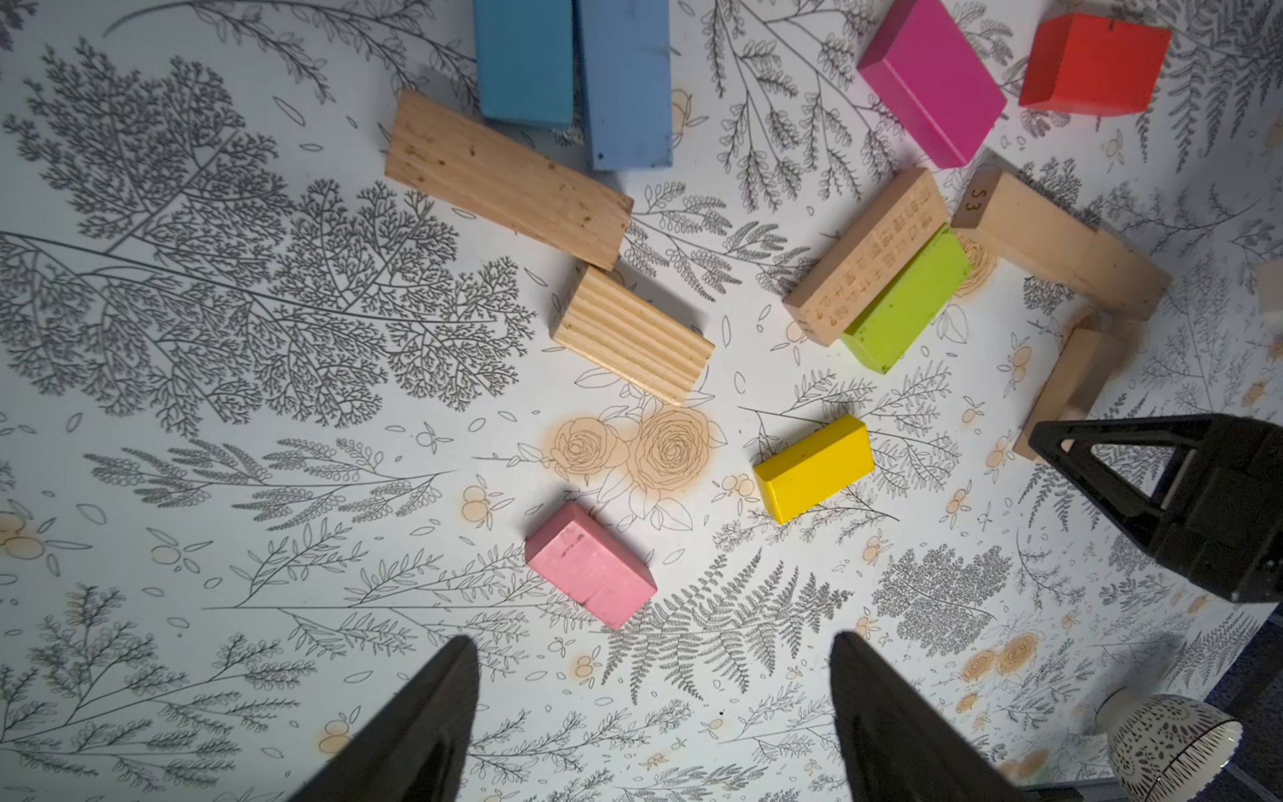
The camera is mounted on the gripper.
what length is the pink block
In centimetres, please. Answer in JSON.
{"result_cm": 6.3}

